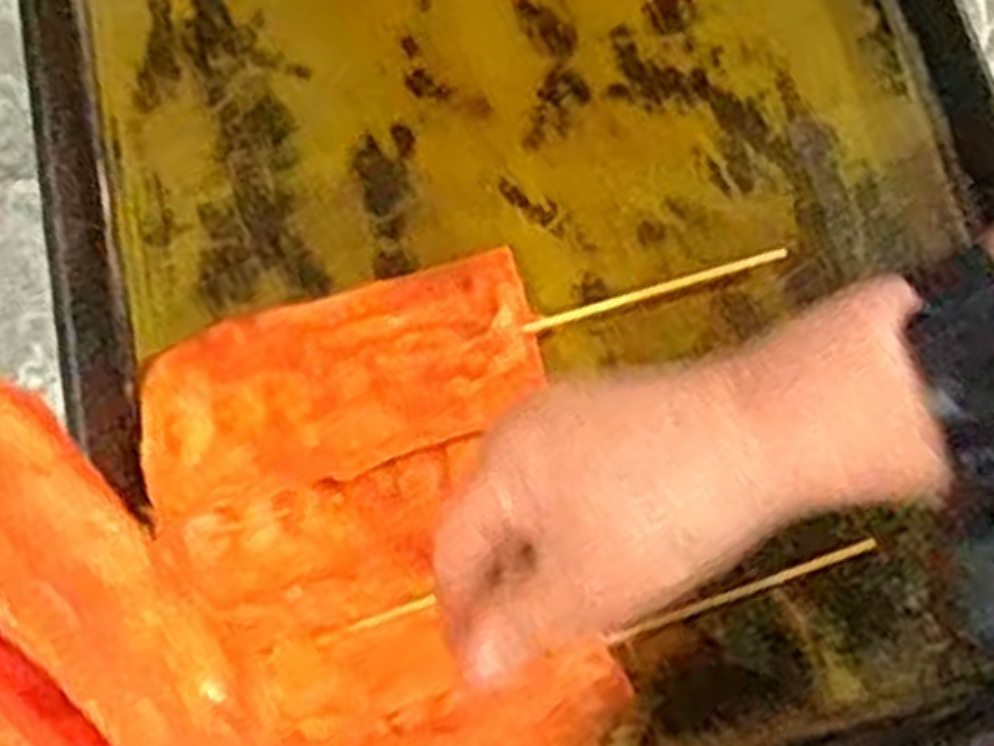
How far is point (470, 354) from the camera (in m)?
0.540
